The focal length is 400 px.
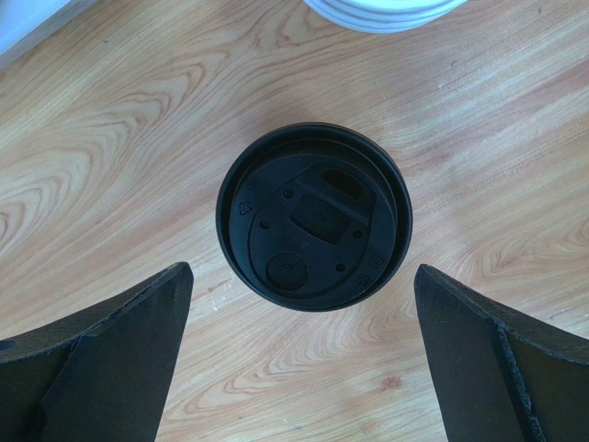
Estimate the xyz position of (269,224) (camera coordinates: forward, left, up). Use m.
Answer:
(0.171, 0.011, -0.002)

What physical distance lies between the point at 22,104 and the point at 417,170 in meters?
0.268

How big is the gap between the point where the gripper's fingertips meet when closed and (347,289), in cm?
3.5

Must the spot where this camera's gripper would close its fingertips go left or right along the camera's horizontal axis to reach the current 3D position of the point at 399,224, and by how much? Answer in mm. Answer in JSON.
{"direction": "right", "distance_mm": 42}

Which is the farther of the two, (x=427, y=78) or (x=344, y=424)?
(x=344, y=424)

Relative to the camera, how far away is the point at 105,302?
0.105 m

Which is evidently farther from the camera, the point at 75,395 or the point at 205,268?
the point at 205,268

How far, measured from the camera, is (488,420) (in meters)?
0.089

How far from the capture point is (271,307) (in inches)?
11.82

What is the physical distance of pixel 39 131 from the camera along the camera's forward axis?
0.276 metres

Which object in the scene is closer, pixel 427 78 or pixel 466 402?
pixel 466 402

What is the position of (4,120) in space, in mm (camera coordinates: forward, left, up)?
(276, 198, 69)

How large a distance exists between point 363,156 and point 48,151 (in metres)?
0.232

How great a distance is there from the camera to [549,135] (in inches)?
9.62

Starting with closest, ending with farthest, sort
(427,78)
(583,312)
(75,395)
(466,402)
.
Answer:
(75,395) < (466,402) < (427,78) < (583,312)

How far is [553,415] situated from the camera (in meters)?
0.065

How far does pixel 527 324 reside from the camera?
0.090m

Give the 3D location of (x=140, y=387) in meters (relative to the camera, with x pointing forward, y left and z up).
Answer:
(0.104, 0.040, -0.043)

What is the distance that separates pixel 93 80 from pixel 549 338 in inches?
11.14

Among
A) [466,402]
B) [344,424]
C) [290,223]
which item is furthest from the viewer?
[344,424]

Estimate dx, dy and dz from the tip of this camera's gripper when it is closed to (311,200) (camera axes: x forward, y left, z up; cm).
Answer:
(1.8, -0.4, 2.9)

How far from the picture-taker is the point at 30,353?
6.8 centimetres

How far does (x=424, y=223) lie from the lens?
26.9 cm

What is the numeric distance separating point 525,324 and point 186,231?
0.238 metres

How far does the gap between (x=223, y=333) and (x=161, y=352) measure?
0.199 m

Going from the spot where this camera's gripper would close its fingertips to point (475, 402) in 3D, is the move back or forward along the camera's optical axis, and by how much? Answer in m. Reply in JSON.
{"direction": "back", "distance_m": 0.054}

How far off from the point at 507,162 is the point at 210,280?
0.724 feet
